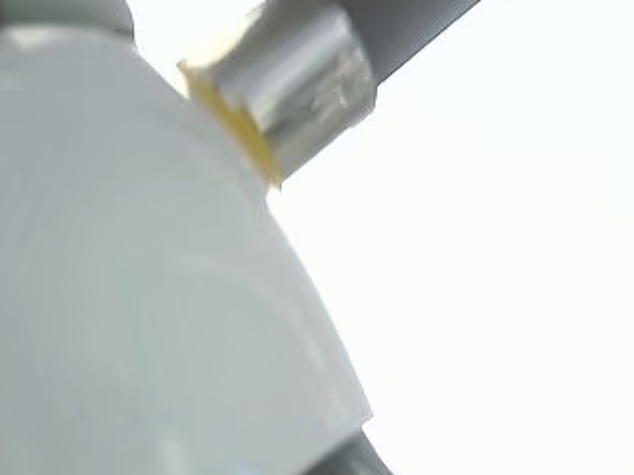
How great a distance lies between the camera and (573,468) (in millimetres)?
579

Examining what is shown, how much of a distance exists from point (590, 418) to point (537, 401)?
87 millimetres

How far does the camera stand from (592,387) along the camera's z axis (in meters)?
0.543

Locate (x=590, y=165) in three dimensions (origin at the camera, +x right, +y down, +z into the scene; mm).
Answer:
(179, -46, 437)

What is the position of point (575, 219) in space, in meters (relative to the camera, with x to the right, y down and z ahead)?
(0.175, -0.012, 0.451)

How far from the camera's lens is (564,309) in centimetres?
48.3

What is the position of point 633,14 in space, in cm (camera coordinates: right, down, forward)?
(18.5, -13.1, 39.8)

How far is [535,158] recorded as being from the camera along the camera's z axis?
0.407 m

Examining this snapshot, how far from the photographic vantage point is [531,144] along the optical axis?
0.400 metres

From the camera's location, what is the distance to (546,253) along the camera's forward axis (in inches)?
17.69

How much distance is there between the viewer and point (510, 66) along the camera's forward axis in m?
0.367

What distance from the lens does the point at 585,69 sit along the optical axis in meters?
0.398

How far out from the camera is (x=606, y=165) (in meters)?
0.446
